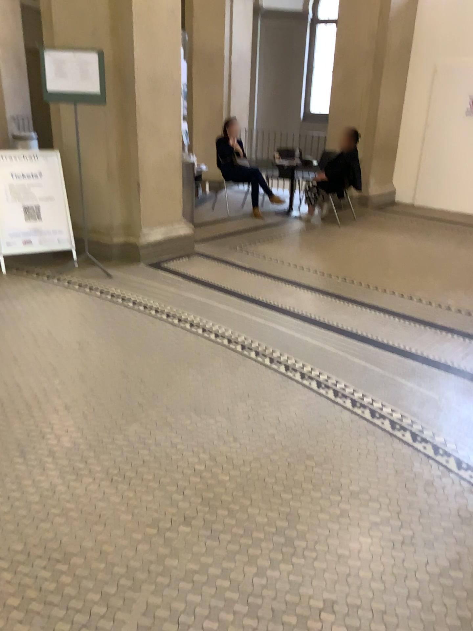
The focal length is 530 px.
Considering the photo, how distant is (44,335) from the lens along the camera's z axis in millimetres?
3504

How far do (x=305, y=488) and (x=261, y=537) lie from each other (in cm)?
34

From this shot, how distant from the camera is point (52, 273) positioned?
15.3ft

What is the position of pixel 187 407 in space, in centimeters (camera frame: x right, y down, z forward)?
(-26, 49, 277)

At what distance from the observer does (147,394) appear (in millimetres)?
2854

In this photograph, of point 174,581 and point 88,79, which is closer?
point 174,581

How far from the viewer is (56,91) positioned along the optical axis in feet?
13.7

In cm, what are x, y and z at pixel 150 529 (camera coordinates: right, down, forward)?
(-33, 81, 198)

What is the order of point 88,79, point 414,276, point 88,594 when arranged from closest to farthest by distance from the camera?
point 88,594, point 88,79, point 414,276

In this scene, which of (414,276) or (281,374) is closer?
(281,374)

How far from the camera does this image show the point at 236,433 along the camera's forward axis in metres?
2.57

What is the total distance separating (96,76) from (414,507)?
3843 millimetres

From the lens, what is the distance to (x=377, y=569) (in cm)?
185

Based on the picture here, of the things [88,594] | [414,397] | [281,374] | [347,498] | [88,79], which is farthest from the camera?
[88,79]

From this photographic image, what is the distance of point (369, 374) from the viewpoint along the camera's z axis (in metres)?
3.14

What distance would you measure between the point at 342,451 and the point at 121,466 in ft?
3.35

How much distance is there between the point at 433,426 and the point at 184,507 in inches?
53.0

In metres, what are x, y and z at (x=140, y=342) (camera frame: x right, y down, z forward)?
(-0.64, 0.19, 3.43)

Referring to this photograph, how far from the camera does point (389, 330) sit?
12.4 ft

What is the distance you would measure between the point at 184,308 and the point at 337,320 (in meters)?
1.16

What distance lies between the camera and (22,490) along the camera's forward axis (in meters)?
2.16

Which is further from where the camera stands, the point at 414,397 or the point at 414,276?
the point at 414,276

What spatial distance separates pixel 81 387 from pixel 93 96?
2535mm
